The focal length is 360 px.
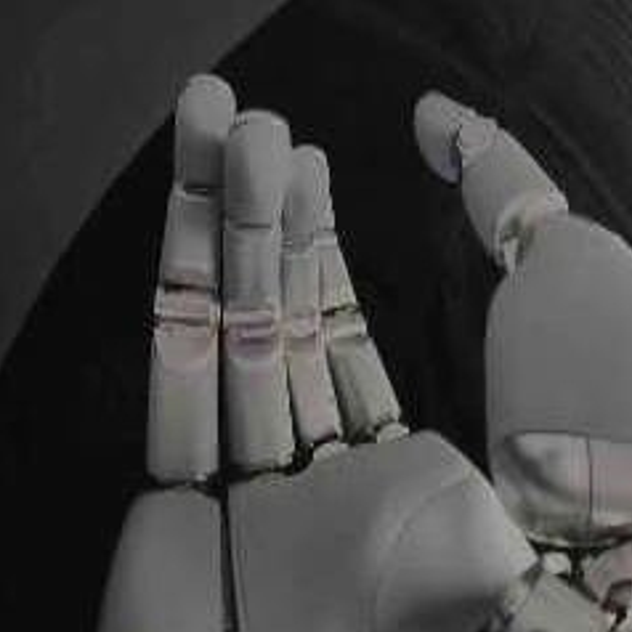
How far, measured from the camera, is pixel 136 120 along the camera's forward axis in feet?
0.790

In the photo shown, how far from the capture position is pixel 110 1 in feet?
0.461

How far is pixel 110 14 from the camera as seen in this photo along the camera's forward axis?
0.147 metres

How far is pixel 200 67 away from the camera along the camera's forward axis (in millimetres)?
271
